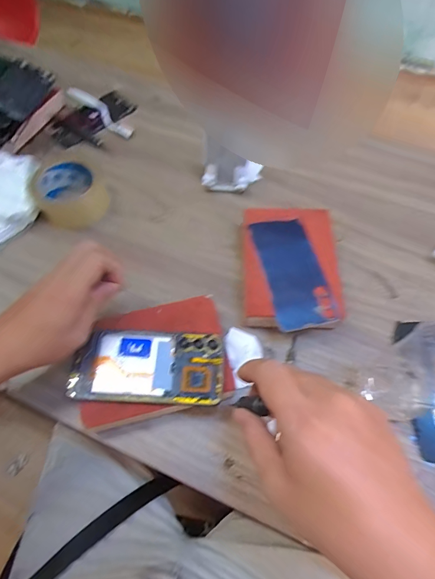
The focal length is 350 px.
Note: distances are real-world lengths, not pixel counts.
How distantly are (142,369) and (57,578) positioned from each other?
30.1 cm

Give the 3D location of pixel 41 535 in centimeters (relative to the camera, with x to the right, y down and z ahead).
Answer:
(-23.9, 33.4, 46.9)

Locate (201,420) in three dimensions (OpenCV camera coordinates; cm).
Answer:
(-1.7, 14.4, 38.0)

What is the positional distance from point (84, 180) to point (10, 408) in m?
0.90

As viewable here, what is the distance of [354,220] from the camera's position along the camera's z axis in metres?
0.51

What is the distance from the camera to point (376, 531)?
0.17 metres

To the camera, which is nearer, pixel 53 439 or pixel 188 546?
pixel 188 546

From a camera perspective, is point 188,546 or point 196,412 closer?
point 196,412

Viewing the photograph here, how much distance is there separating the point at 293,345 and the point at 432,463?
0.18 m

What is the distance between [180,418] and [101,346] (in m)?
0.12

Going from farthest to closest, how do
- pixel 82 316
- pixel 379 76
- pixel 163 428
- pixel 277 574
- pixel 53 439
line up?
pixel 379 76
pixel 53 439
pixel 277 574
pixel 163 428
pixel 82 316

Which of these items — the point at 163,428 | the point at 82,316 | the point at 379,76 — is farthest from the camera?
the point at 379,76

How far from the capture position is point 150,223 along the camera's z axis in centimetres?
50.1

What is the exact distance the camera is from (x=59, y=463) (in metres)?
0.52

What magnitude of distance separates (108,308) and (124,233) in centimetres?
12.5

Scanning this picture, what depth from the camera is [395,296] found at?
1.457 ft

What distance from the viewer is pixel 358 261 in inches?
18.48

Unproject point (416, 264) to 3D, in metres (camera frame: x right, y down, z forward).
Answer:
(0.269, -0.034, 0.467)

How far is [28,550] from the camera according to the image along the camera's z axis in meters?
0.47

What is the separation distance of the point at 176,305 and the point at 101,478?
0.966ft

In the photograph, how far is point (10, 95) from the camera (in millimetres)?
511

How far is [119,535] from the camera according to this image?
459 millimetres

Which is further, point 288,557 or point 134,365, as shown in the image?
point 288,557
